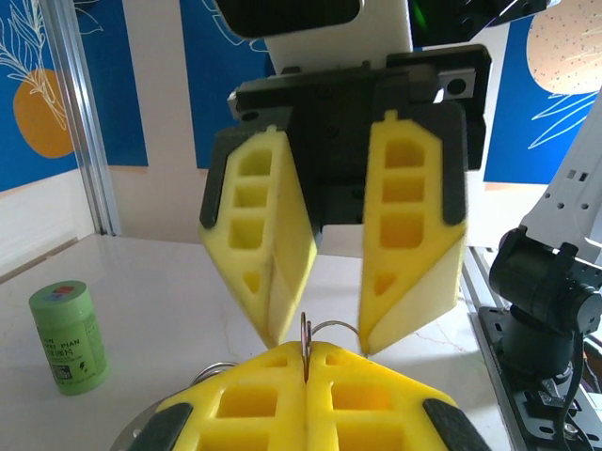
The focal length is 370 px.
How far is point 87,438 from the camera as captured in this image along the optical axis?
0.328 m

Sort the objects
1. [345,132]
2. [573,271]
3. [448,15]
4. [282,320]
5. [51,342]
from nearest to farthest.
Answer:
[282,320], [345,132], [448,15], [573,271], [51,342]

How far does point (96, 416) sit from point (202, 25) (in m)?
0.615

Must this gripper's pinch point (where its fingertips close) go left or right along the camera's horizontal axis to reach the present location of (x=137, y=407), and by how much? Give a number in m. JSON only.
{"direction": "left", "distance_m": 0.162}

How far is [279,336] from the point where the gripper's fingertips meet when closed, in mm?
12

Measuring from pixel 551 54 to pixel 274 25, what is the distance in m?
0.623

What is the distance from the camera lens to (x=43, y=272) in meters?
0.615

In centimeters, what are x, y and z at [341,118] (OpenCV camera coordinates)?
(1.4, -3.8, 13.3)

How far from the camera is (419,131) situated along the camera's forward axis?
0.339ft

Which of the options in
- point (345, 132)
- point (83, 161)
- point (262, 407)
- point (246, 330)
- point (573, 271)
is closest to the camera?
point (262, 407)

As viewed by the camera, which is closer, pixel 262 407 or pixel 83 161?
pixel 262 407

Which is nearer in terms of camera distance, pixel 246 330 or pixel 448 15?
pixel 448 15

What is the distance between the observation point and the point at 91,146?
2.484 feet

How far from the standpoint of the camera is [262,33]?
0.367 feet

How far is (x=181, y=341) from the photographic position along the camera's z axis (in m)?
0.450

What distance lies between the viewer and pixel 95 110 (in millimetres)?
747

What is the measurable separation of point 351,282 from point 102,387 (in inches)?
13.84

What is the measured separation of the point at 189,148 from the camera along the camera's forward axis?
0.736m

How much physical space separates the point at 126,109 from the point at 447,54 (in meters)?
0.752

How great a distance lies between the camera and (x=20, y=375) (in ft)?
1.313

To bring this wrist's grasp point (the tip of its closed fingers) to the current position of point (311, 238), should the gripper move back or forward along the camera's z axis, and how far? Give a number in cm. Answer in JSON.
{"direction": "forward", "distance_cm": 5.4}

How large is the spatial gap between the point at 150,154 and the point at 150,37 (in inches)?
8.69

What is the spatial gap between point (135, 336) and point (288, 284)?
1.374ft

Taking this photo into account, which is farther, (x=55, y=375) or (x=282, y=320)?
(x=55, y=375)

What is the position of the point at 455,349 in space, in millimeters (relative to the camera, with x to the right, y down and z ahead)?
(179, 146, 428)

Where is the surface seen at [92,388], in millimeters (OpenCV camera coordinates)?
(-217, 170, 379)

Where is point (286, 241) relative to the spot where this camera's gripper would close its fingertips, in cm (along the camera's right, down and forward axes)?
(-0.6, -3.0, 2.0)
